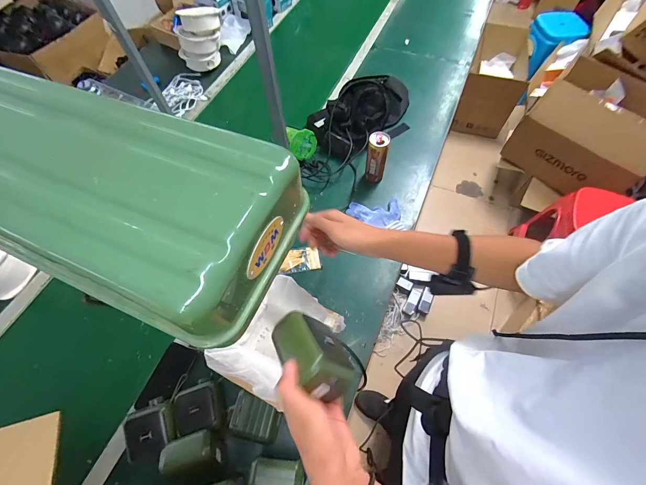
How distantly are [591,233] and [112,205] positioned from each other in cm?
43.7

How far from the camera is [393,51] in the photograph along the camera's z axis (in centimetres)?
125.7

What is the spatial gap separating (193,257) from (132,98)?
1193 mm

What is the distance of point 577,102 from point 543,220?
1.725 ft

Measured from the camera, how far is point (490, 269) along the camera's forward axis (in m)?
0.449

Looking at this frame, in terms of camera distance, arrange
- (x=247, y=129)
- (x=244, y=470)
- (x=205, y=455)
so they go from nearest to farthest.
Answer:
(x=205, y=455) < (x=244, y=470) < (x=247, y=129)

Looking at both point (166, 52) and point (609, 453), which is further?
point (166, 52)

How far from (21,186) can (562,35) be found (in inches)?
103.89

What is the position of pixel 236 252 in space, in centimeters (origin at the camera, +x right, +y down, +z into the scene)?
(-5.1, 0.6, 17.9)

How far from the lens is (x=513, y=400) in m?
0.342

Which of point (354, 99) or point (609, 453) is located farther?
point (354, 99)

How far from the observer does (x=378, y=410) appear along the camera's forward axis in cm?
126.6

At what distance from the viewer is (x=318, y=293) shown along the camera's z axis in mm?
762

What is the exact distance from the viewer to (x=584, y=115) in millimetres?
1303

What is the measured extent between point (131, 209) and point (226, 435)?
22.67 inches

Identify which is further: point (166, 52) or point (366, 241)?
point (166, 52)

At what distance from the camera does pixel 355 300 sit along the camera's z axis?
2.469 feet

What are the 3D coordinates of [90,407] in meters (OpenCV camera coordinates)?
(-0.513, 0.365, 0.671)

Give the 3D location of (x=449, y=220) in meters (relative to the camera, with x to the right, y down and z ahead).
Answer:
(0.770, -0.134, 1.851)

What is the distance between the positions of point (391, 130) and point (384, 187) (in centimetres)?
24.2

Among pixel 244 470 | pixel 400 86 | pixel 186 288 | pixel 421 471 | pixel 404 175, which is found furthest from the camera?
pixel 400 86

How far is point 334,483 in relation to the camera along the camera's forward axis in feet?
0.925

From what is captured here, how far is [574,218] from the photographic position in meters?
1.344
